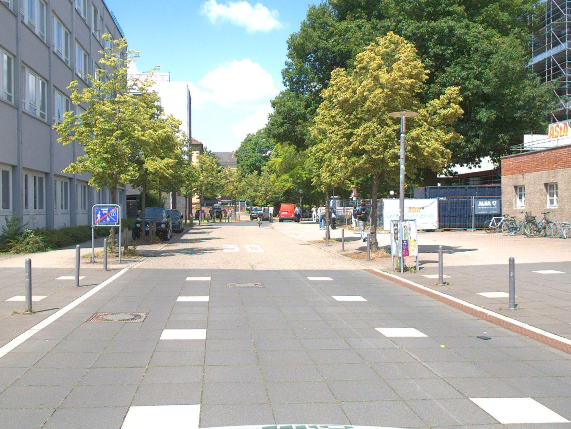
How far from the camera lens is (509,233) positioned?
30.4 m

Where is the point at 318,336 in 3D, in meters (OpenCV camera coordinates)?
(0.42, 1.45, 7.22)

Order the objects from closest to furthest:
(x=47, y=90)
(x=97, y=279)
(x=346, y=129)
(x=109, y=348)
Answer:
(x=109, y=348) → (x=97, y=279) → (x=346, y=129) → (x=47, y=90)

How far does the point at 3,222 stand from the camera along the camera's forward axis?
22.3 metres

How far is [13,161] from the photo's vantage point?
75.2 ft

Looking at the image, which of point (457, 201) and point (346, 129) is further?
point (457, 201)

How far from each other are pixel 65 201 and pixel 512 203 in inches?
970

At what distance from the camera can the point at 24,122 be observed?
24240mm

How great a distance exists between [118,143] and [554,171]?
67.9ft

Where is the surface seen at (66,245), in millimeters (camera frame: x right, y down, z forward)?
(-8780, 1197, 22989)

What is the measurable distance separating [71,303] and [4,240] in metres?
12.0

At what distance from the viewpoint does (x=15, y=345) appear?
6.39 meters

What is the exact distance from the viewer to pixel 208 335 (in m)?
7.21

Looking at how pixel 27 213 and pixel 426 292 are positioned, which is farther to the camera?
pixel 27 213

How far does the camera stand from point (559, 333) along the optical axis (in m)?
7.49

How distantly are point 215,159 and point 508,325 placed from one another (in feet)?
173

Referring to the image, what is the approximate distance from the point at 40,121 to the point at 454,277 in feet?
68.4

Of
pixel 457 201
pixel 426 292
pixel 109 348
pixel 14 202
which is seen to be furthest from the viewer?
pixel 457 201

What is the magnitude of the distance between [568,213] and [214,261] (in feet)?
59.4

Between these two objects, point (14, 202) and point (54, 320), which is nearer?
point (54, 320)

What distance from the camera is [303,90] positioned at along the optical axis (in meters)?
46.9

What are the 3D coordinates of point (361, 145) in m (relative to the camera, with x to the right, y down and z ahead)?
(2.40, -2.07, 18.14)

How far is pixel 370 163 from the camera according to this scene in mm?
18091
